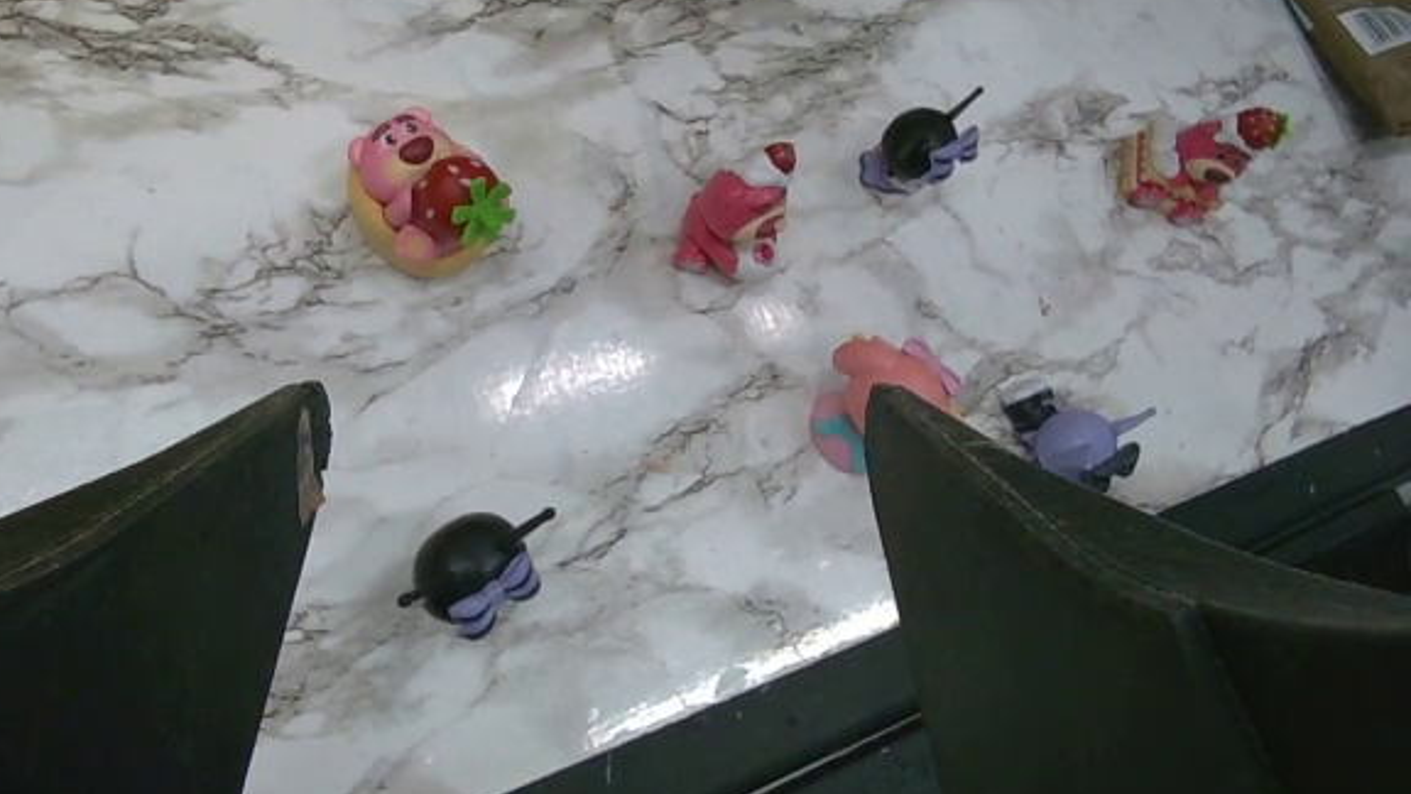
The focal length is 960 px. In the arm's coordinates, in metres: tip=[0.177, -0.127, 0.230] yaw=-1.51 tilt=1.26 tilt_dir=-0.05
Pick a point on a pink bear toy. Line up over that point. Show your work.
Pink bear toy: at (868, 361)
Going straight down, the gripper lands at: (439, 534)
Offset right in the image ≈ 0.160 m
Offset up in the image ≈ 0.070 m
Image right, in the arm's axes = (cos(yaw), sin(yaw)) = (cos(-1.51), sin(-1.51)) = (0.061, -0.998)
Image up, in the arm's axes = (-sin(yaw), cos(yaw)) = (0.998, 0.061)
Move = offset right * image right + offset up * image up = 0.160 * (0.061, -0.998) + 0.070 * (0.998, 0.061) = (0.080, -0.155) m
Goal = tip + move = (0.177, -0.127) + (0.080, -0.155) = (0.257, -0.282) m
Distance to move = sqrt(0.080^2 + (-0.155)^2) = 0.174 m
Lined up to begin with (within 0.02 m)? 0.174 >= 0.02, so no
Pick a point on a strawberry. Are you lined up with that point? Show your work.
Strawberry: at (1260, 128)
Going straight down, the gripper lands at: (439, 534)
Offset right in the image ≈ 0.375 m
Offset up in the image ≈ 0.201 m
Image right, in the arm's axes = (cos(yaw), sin(yaw)) = (cos(-1.51), sin(-1.51)) = (0.061, -0.998)
Image up, in the arm's axes = (-sin(yaw), cos(yaw)) = (0.998, 0.061)
Move = offset right * image right + offset up * image up = 0.375 * (0.061, -0.998) + 0.201 * (0.998, 0.061) = (0.223, -0.362) m
Goal = tip + move = (0.177, -0.127) + (0.223, -0.362) = (0.400, -0.489) m
Distance to move = sqrt(0.223^2 + (-0.362)^2) = 0.425 m
Lined up (within 0.02 m)? 0.425 >= 0.02, so no
